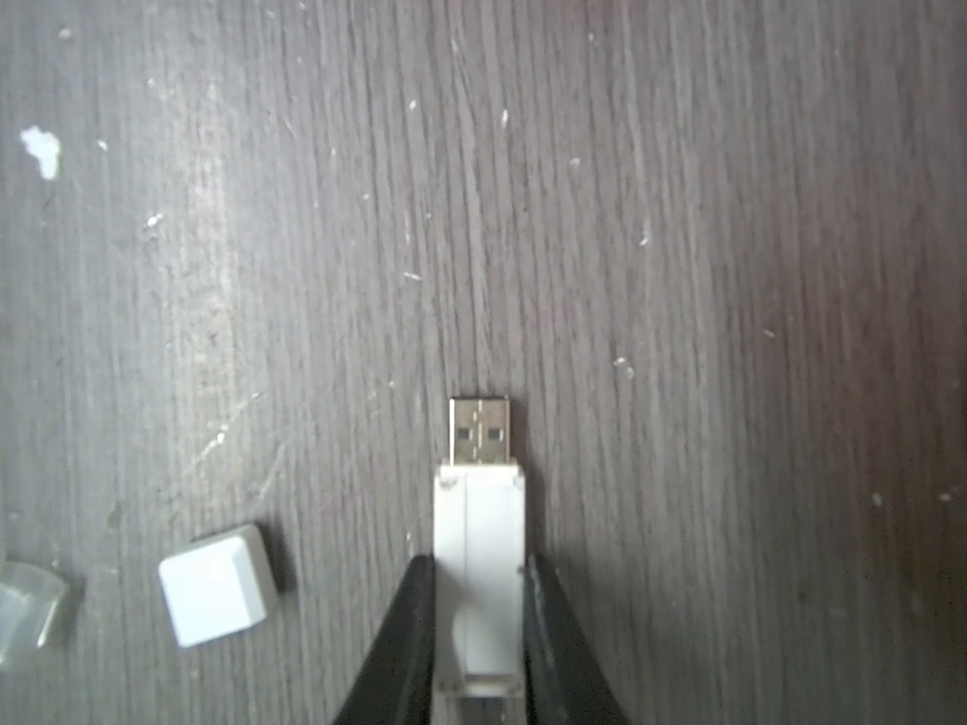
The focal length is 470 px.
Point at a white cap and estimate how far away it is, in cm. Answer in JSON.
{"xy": [218, 584], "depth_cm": 9.2}
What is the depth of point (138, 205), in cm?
10.0
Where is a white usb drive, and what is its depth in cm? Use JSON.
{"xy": [478, 510], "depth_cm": 9.0}
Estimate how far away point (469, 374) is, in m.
0.10
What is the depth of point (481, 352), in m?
0.10
